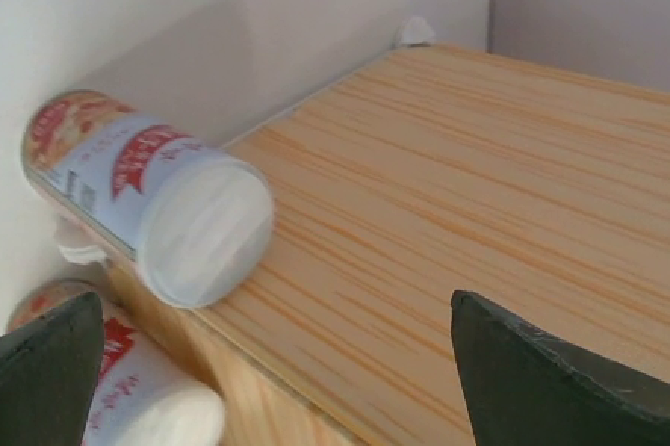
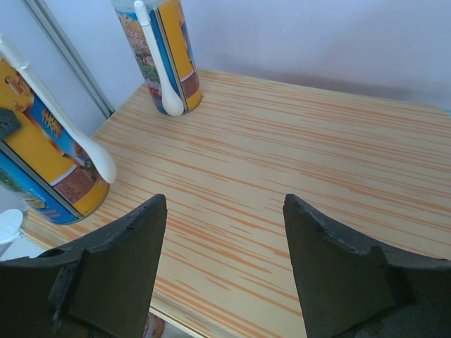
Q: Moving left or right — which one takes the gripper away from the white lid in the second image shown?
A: Right.
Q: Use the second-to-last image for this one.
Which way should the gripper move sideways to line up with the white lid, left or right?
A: Left.
